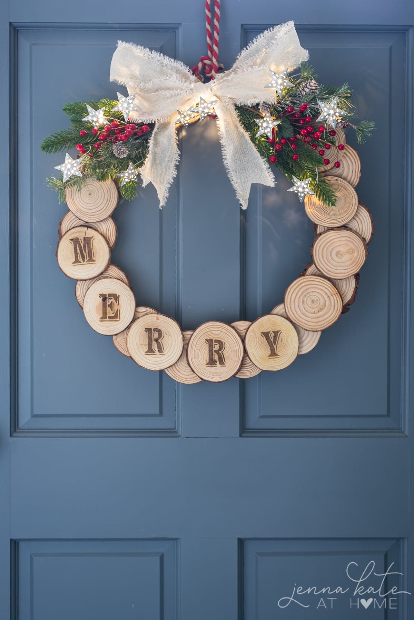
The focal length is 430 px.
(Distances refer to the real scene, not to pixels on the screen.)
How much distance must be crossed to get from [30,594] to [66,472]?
0.29 meters

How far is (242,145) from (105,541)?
3.02ft

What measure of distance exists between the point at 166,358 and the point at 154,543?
1.45 feet

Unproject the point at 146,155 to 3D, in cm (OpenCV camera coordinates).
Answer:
(-13, -33, 91)

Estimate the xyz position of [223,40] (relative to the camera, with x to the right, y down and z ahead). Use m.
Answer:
(0.04, -0.59, 0.95)

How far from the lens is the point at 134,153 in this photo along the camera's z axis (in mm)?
891

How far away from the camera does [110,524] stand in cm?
98

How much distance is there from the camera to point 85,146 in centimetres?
88

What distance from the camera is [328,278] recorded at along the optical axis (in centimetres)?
91

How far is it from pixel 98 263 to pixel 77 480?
0.49 meters

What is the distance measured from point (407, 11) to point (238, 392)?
36.8 inches

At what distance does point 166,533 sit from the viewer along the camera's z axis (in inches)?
38.3

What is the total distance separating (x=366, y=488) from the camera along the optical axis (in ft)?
3.23

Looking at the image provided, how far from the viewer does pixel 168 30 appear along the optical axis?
0.97 metres

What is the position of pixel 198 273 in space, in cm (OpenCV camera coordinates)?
(-2, -8, 98)

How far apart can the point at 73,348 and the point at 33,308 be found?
0.43ft

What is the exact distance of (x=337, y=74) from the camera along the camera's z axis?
0.98 m

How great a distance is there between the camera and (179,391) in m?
0.98
